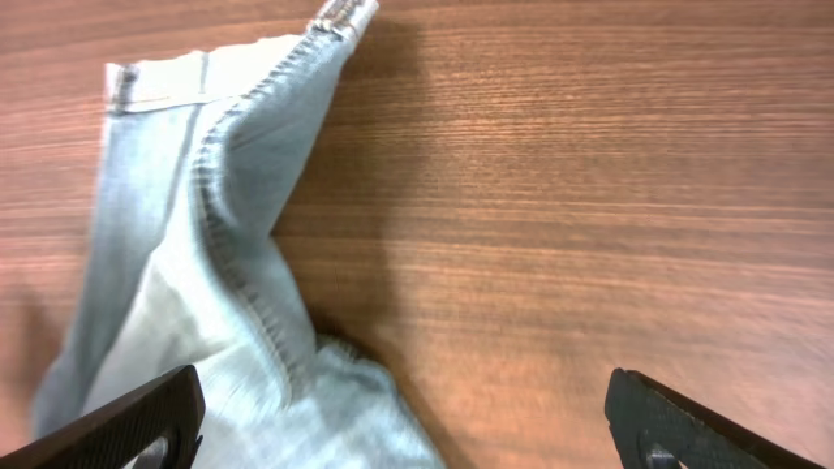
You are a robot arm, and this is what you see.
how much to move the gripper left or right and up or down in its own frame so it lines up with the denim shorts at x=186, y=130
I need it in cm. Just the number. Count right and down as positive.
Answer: -14.1, -2.1
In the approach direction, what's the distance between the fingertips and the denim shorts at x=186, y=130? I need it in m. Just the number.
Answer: 0.190
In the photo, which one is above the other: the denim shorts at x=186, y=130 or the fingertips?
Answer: the denim shorts at x=186, y=130
